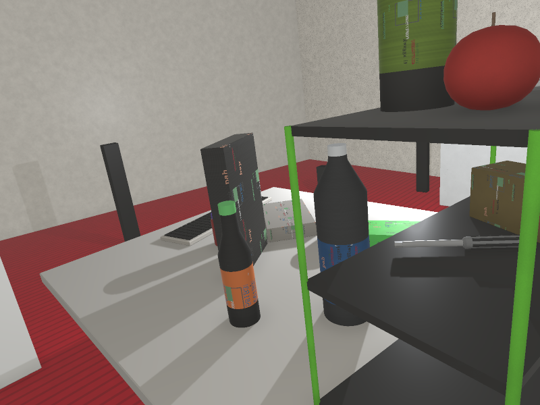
Query: Which is the closer of the two, the box @ (237, 185) or the bottle @ (237, 270)?
Result: The bottle.
Query: Which is the closer of the two, the spot at (537, 282) or the spot at (403, 385)?
Result: The spot at (537, 282).
Query: Which is the closer of the two, the spot at (381, 79) or the spot at (464, 376)?
Result: The spot at (381, 79).
